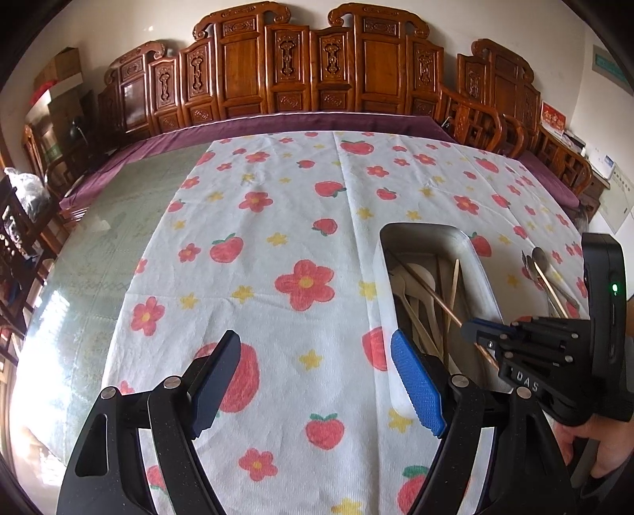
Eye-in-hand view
Estimate the distance from the camera to the surface at <244, 261>. Tell me briefly.
Close to 308 mm.
For the surface at <461, 267> and the surface at <301, 446>, which is farther from the camera? Tell me briefly.
I'd go with the surface at <461, 267>.
Straight-line distance, the surface at <508, 231> to the surface at <220, 231>? Tell me briefly.
Estimated: 505 mm.
